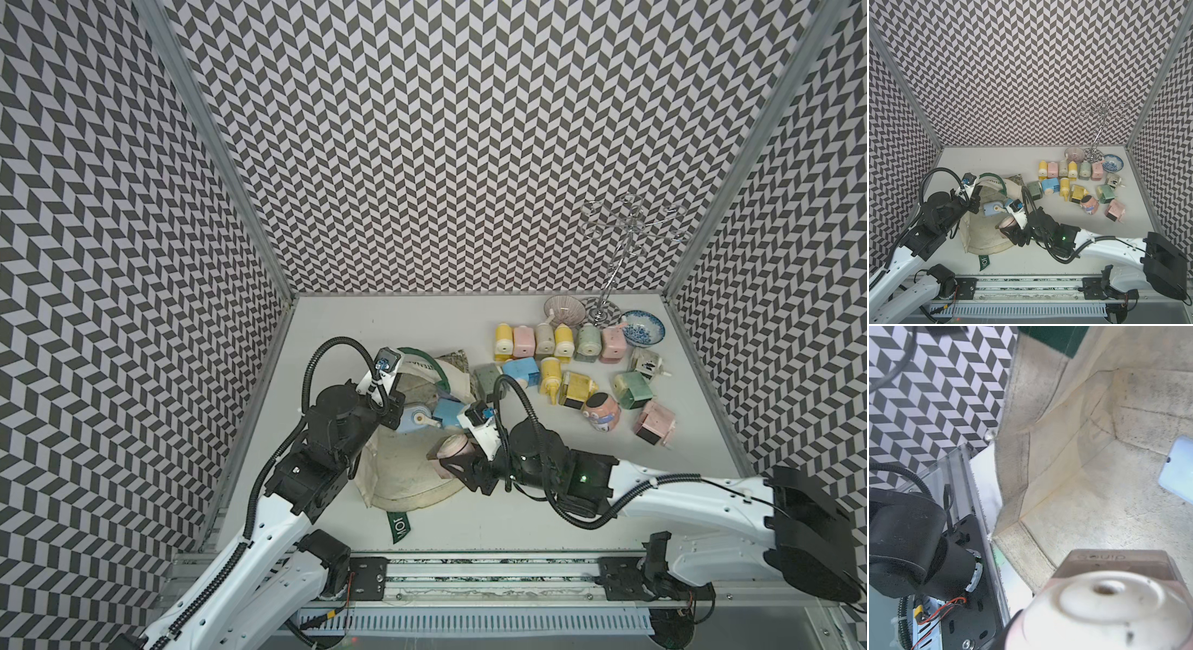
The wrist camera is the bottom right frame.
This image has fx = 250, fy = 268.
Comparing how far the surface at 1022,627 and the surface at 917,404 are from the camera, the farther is the surface at 917,404.
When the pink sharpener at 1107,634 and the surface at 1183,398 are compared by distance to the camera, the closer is the pink sharpener at 1107,634.
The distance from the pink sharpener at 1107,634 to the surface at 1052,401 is 150 millimetres.
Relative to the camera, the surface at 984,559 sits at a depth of 362 millimetres.
